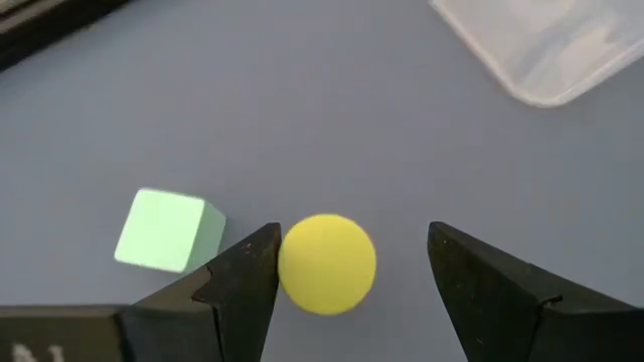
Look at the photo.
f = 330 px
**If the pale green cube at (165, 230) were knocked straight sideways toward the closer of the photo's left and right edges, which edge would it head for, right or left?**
left

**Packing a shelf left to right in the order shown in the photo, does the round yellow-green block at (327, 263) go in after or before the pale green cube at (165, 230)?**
after

